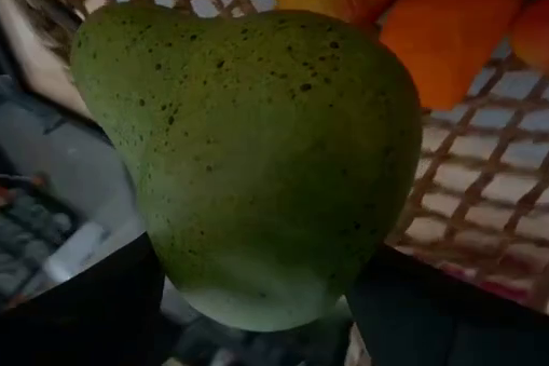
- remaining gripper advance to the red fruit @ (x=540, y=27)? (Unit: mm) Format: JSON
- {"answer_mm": 82}
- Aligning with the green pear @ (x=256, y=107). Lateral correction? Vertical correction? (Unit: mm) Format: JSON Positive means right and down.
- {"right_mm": -4, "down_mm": -46}
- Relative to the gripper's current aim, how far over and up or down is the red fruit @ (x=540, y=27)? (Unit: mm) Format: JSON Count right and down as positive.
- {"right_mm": 137, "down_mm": -70}
